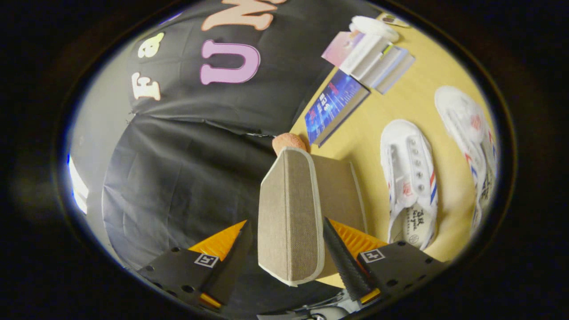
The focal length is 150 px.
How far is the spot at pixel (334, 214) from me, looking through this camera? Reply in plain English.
The z-distance from the camera to the spot at pixel (334, 214) is 22.5 centimeters.
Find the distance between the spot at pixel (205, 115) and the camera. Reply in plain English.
The depth of the spot at pixel (205, 115) is 80.0 centimeters.
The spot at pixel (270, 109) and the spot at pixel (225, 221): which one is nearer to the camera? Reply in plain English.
Between the spot at pixel (270, 109) and the spot at pixel (225, 221), the one closer to the camera is the spot at pixel (225, 221).
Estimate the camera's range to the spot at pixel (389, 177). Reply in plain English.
The spot at pixel (389, 177) has a depth from the camera of 16.3 centimeters.
